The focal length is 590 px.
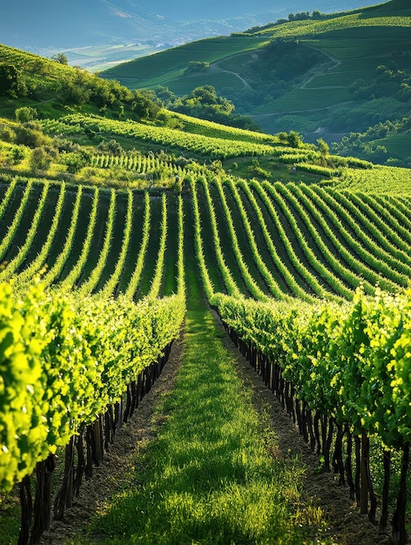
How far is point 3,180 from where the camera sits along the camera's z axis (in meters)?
75.7

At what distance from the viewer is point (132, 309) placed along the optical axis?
23062mm

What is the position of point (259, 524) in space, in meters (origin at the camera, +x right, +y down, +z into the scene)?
(0.93, 4.36, 10.19)

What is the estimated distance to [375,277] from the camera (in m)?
60.8

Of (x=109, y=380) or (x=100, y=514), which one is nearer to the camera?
(x=100, y=514)

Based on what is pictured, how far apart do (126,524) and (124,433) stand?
809 centimetres

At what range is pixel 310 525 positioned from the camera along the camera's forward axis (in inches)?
425

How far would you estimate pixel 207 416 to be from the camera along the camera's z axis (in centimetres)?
1850

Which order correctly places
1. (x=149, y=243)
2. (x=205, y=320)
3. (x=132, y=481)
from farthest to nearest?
1. (x=149, y=243)
2. (x=205, y=320)
3. (x=132, y=481)

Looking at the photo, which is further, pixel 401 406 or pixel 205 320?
pixel 205 320

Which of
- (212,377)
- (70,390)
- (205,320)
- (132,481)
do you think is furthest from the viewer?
(205,320)

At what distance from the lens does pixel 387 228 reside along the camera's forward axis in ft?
250

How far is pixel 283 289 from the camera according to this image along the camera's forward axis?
60875 mm

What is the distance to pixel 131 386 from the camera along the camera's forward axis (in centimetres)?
2066

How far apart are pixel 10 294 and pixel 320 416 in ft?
35.5

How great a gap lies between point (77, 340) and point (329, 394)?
228 inches

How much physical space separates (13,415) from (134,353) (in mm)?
12958

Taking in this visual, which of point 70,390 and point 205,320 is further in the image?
point 205,320

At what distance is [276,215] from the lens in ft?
262

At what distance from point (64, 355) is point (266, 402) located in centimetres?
1409

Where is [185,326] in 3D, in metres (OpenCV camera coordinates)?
(-1.66, 4.35, 47.84)

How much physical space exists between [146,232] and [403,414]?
65963 millimetres

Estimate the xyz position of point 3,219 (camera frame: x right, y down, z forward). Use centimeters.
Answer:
(-2361, -614, 6862)
